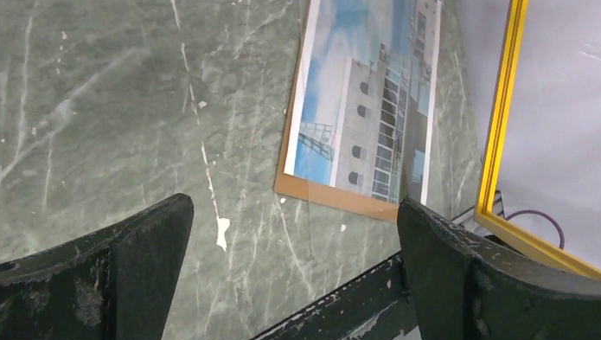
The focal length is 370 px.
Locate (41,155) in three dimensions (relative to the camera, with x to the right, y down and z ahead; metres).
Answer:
(-0.203, -0.012, 0.294)

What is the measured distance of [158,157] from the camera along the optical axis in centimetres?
35.1

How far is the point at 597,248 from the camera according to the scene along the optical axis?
27.35 inches

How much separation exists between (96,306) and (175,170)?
287mm

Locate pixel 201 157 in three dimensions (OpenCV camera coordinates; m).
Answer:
(-0.100, -0.013, 0.377)

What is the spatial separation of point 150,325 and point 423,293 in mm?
83

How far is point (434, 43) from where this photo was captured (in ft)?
2.170

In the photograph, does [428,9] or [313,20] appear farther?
[428,9]

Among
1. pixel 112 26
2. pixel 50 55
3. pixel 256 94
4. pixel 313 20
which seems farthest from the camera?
pixel 313 20

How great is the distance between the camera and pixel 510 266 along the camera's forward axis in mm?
79

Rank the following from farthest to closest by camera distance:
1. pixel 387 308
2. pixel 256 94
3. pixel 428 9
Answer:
pixel 428 9 → pixel 387 308 → pixel 256 94

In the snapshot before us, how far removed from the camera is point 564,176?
2.321ft

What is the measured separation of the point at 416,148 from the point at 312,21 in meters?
0.271

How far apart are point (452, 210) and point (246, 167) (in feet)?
1.460

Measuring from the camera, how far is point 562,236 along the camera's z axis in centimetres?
73.5

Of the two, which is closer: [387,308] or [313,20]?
[313,20]

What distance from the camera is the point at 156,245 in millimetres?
116

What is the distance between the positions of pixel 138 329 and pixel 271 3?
0.412 m

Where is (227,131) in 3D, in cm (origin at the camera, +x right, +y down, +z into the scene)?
(-7.7, -4.2, 39.7)

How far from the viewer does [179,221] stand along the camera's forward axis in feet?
0.449

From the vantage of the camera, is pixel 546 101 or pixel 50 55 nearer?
pixel 50 55

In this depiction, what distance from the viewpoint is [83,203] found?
31.1cm

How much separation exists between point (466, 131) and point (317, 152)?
0.410 meters
